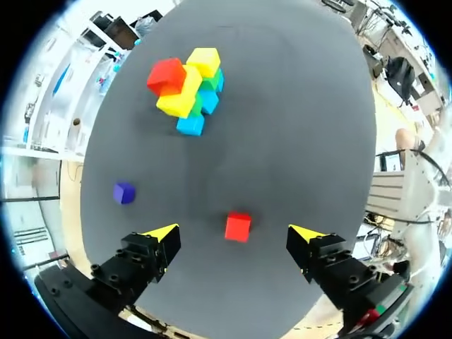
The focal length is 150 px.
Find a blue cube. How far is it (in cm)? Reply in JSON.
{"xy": [191, 126], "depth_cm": 19.5}
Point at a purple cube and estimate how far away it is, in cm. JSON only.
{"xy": [124, 191], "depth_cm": 21.1}
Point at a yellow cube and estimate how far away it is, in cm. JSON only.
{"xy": [205, 59], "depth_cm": 13.5}
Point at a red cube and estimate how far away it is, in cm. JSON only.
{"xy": [167, 77], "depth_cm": 10.8}
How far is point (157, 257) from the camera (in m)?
0.063
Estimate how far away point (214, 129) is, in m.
0.222
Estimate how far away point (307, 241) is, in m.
0.071
